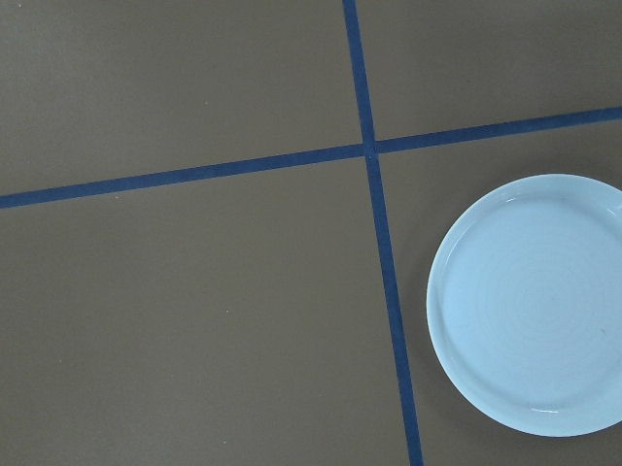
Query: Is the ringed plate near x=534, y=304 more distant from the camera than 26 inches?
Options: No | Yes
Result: No
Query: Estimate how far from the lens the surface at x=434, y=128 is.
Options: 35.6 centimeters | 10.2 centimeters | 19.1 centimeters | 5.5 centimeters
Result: 35.6 centimeters
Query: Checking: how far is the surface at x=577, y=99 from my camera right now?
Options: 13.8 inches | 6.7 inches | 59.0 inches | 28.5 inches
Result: 13.8 inches
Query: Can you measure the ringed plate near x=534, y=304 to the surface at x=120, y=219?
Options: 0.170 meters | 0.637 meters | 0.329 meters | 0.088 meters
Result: 0.329 meters
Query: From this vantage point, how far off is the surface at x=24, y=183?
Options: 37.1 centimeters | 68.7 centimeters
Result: 37.1 centimeters
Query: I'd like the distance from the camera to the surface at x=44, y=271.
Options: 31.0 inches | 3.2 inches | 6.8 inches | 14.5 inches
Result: 14.5 inches
